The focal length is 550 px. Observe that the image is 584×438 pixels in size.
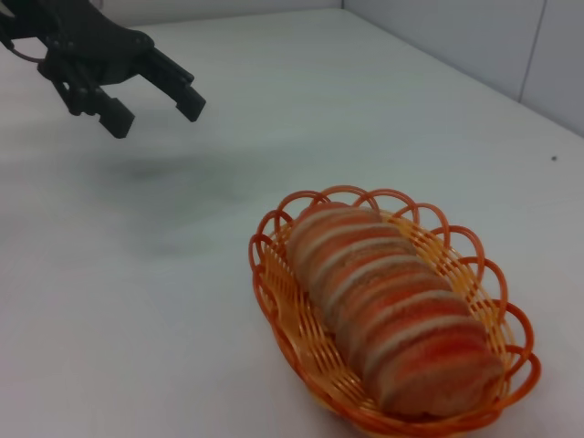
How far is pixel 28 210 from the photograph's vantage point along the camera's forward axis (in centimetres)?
41.5

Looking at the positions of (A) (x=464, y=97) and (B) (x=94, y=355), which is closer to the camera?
(B) (x=94, y=355)

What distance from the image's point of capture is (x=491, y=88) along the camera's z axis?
62.6cm

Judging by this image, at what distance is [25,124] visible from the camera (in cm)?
53.8

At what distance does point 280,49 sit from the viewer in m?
0.74

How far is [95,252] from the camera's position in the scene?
0.37 metres

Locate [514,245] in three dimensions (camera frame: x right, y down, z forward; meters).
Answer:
(0.148, 0.018, 0.381)

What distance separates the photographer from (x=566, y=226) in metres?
0.40

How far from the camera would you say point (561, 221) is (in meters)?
0.41

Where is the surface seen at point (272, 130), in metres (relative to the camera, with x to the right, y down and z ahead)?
(-0.025, -0.086, 0.532)

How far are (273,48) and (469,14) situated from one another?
0.25 metres

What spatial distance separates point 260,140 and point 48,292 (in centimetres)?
24.2

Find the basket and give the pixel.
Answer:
(281, 304)

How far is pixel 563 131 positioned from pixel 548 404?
33.9cm

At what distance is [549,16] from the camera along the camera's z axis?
0.54 metres

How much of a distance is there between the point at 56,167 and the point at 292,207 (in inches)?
8.29

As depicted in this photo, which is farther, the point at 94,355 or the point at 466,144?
the point at 466,144

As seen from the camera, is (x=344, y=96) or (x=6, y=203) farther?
(x=344, y=96)
